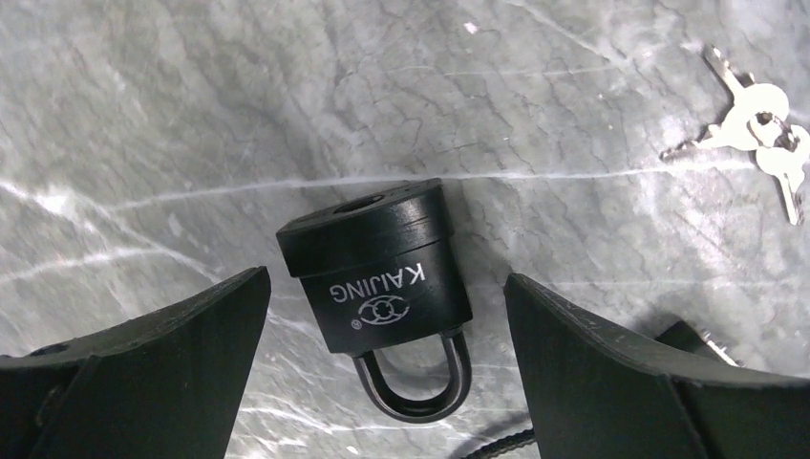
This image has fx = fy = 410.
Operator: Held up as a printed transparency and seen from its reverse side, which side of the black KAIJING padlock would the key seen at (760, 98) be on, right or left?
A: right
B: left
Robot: B: left
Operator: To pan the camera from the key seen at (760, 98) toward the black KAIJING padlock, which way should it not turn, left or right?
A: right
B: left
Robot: A: right
